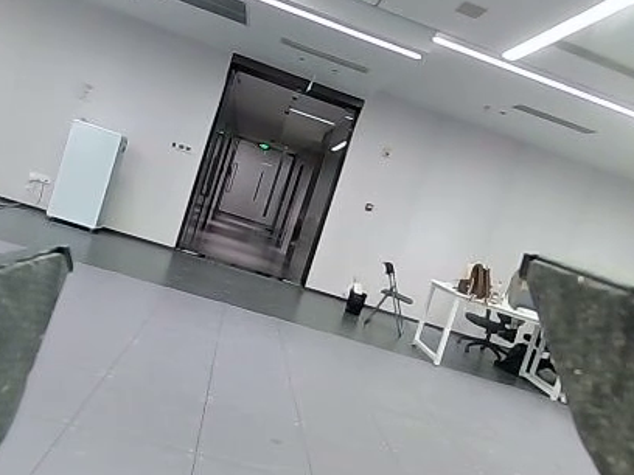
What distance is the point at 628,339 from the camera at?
about 0.068 m
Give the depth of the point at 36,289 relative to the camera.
about 0.083 m
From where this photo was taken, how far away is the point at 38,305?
about 0.084 m
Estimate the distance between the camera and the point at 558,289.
about 0.084 m
